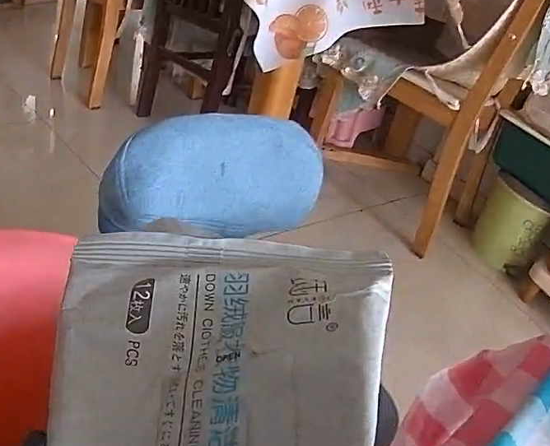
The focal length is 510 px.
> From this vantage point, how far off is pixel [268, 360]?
around 10 centimeters
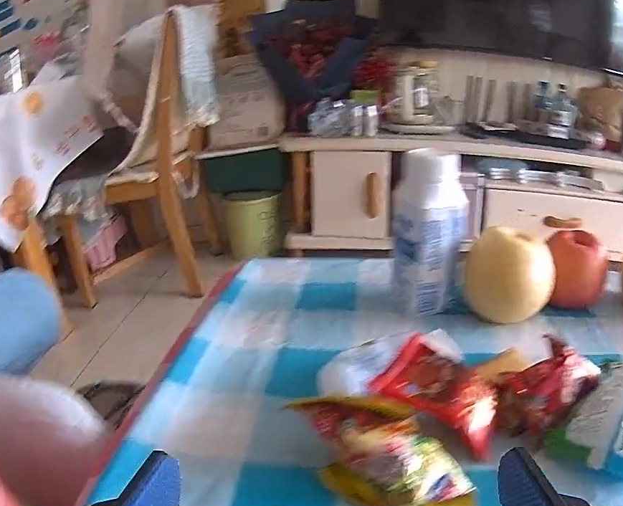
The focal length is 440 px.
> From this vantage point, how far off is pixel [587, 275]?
around 33 centimeters
